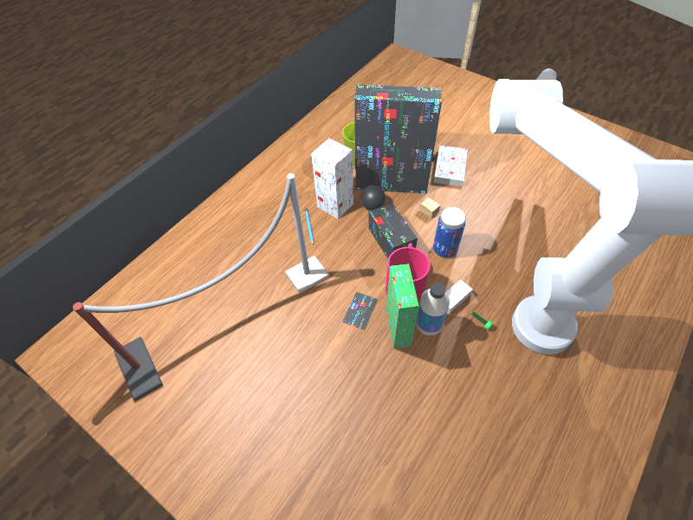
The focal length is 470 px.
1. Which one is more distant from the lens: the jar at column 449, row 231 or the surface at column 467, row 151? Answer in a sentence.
Depth comparison of the jar at column 449, row 231 and the surface at column 467, row 151: the farther is the surface at column 467, row 151.
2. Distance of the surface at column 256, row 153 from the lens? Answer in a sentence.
The depth of the surface at column 256, row 153 is 1.38 metres.
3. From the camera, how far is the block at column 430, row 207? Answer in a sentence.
The depth at the block at column 430, row 207 is 1.22 metres.
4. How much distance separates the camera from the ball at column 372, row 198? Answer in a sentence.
The ball at column 372, row 198 sits 1.20 metres from the camera.
